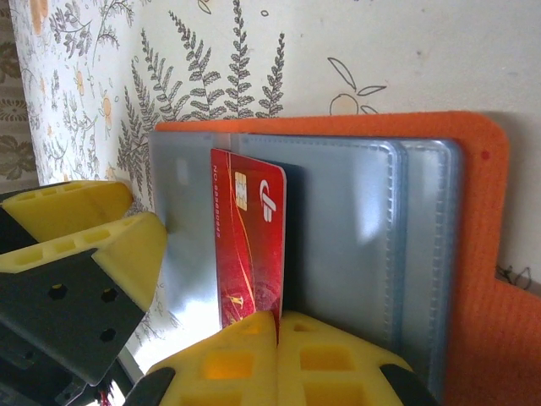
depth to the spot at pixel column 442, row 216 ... 6.3 cm
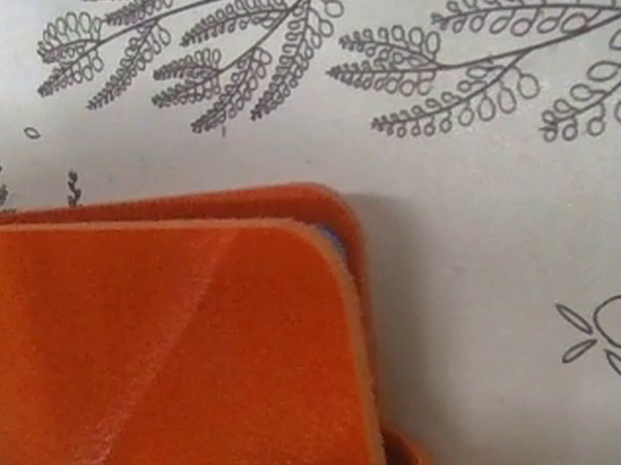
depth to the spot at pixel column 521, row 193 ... 8.2 cm
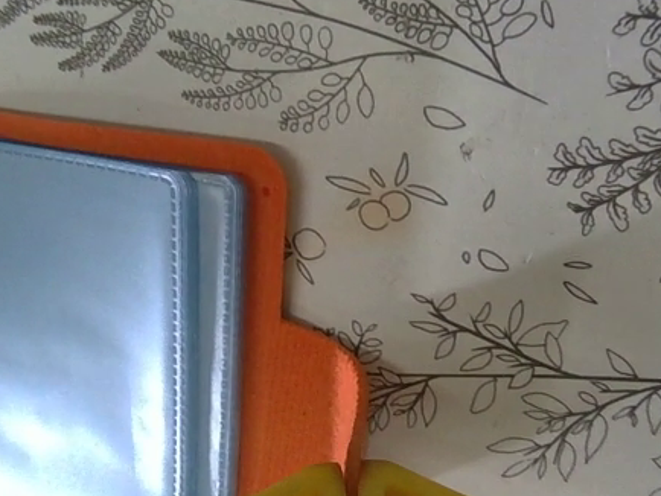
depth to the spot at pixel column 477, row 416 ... 10.1 cm
